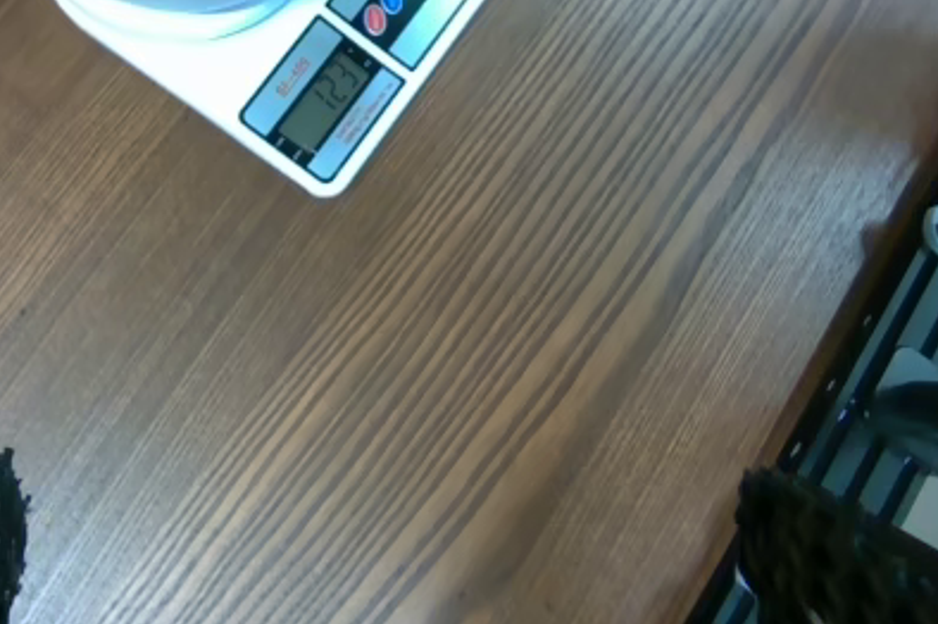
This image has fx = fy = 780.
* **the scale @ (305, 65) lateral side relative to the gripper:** left
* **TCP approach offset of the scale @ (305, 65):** 307 mm
